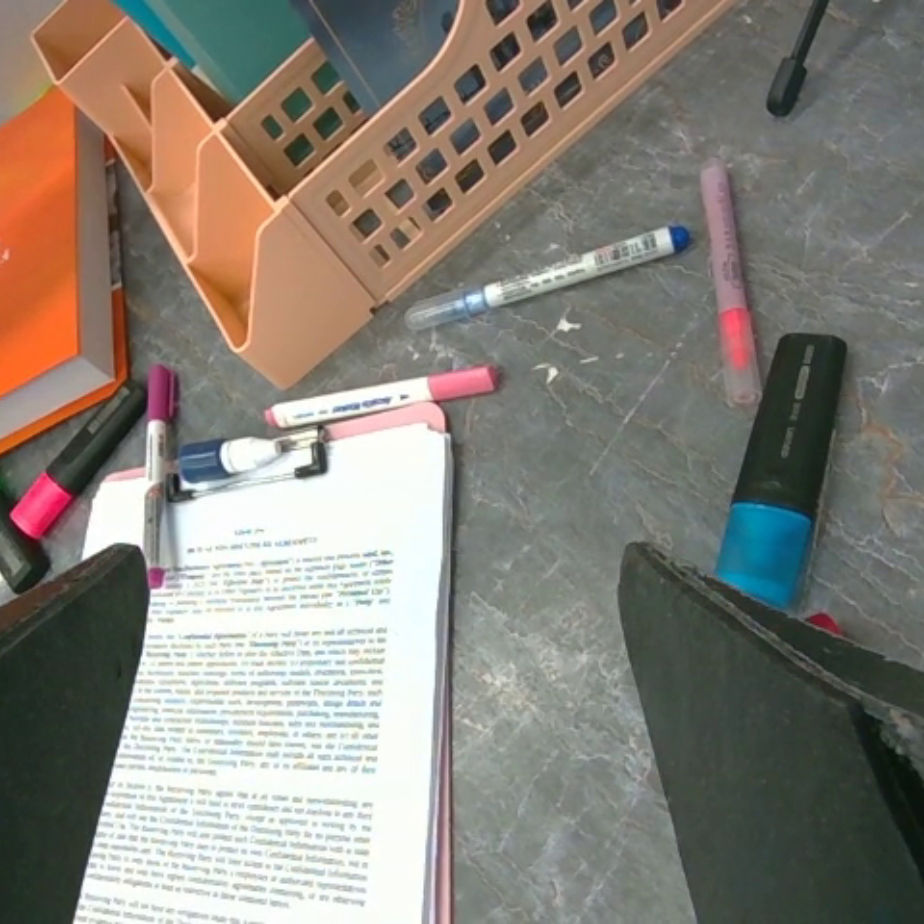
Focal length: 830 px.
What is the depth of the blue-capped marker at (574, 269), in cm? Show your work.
True size: about 13.6 cm
Endpoints: (406, 321), (689, 235)
Size in the image = sqrt((689 - 406)^2 + (321 - 235)^2) = 296 px
Distance = focal length * true size / size in the image = 830 * 13.6 / 296 = 38.1 cm
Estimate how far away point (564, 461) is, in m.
0.35
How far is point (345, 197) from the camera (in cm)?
37.7
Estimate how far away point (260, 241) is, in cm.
36.8
